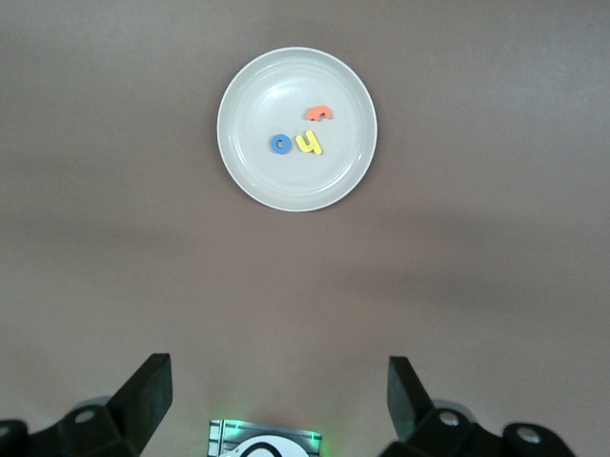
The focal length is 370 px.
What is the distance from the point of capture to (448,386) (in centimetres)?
59.2

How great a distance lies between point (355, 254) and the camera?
52.8 centimetres

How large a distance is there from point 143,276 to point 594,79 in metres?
0.66

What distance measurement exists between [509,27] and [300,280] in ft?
1.37

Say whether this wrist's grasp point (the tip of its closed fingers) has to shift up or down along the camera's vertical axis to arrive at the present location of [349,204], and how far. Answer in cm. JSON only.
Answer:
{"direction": "up", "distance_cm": 9.5}

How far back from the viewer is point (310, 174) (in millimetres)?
491

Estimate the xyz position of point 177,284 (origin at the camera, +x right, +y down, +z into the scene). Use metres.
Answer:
(-0.194, 0.081, 0.551)

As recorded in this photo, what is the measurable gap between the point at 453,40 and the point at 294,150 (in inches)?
9.18

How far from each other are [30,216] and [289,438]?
1.776ft

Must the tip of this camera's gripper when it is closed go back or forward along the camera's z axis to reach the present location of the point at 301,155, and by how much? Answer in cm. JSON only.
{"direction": "forward", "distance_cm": 31.9}

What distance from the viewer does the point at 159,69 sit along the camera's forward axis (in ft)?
1.51

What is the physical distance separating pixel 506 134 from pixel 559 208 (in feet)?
0.43

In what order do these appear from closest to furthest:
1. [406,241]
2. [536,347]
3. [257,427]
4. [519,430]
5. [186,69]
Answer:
[519,430] < [186,69] < [406,241] < [536,347] < [257,427]

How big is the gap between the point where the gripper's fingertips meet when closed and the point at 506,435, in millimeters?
92

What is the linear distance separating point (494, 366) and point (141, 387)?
1.962 ft

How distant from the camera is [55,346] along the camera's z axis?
0.59 meters

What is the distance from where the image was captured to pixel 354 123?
18.28 inches

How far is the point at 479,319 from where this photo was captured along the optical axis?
55.4 cm

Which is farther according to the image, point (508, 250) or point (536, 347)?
point (536, 347)

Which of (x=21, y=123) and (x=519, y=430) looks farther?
(x=21, y=123)

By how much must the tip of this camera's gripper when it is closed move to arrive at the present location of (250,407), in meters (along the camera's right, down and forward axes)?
(-0.085, 0.238, 0.452)

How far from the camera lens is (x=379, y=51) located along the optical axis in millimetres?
447

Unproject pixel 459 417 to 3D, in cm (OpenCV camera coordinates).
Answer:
(4.3, 5.3, 10.3)

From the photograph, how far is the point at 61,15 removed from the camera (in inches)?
17.44

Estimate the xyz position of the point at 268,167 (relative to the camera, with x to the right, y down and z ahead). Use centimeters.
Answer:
(-5.2, -8.3, 48.8)

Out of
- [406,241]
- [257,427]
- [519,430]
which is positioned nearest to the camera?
[519,430]
